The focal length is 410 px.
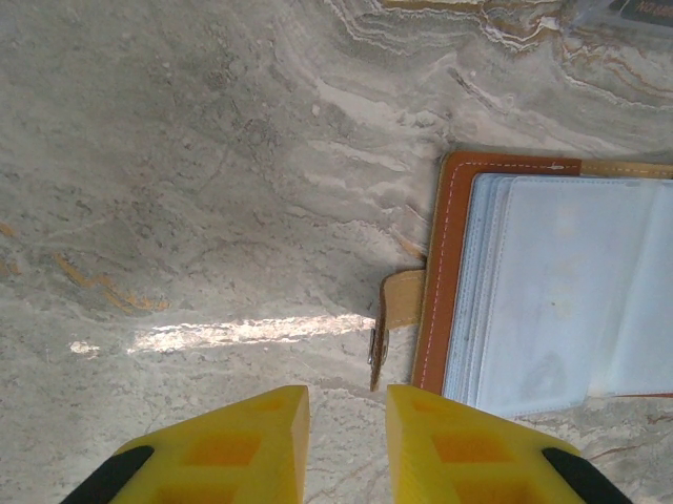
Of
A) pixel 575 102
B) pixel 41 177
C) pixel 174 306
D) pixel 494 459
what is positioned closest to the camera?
pixel 494 459

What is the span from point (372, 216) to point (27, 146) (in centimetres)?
9.6

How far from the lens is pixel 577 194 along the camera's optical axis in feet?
0.468

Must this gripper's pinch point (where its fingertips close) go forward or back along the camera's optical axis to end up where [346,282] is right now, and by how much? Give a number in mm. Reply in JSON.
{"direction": "forward", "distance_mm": 48}

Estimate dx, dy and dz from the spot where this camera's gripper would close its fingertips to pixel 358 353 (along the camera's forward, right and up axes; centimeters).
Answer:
(5.8, 0.5, -0.2)

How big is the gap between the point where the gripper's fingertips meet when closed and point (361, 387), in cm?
6.5

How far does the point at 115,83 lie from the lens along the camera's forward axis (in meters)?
0.104

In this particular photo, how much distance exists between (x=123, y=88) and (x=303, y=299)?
79 millimetres

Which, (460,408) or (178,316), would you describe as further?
(178,316)

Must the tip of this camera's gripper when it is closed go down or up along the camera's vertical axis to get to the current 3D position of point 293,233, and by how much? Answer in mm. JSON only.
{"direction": "up", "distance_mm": 41}

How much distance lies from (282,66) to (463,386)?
0.422 feet

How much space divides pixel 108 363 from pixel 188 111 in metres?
0.079

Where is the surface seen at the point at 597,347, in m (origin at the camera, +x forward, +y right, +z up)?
(0.169, 0.106, -0.039)

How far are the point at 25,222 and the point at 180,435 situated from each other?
7.9 centimetres

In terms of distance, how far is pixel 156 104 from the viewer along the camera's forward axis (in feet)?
0.355

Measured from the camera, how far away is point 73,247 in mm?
112

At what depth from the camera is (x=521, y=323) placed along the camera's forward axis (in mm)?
155

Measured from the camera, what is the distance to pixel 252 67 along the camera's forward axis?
112mm

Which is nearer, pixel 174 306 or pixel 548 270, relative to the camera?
pixel 174 306

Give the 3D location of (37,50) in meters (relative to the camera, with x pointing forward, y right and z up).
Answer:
(0.097, -0.073, 0.048)

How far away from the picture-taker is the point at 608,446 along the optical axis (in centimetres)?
21.6

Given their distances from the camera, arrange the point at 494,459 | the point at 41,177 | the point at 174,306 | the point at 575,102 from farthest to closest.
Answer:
the point at 575,102
the point at 174,306
the point at 41,177
the point at 494,459

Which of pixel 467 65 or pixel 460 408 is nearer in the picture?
pixel 460 408

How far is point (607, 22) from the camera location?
0.461 ft

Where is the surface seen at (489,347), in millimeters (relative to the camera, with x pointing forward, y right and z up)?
(154, 56, -35)

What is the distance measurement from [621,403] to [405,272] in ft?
0.505

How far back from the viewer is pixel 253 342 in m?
0.137
